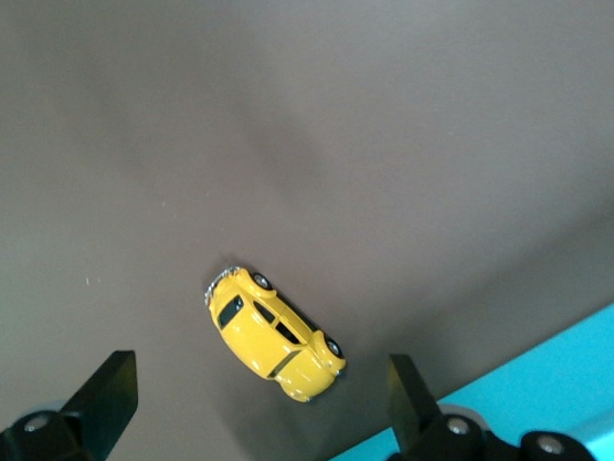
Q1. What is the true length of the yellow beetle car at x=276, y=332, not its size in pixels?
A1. approximately 11.0 cm

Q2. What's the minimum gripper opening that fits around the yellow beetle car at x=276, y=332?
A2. approximately 5.0 cm

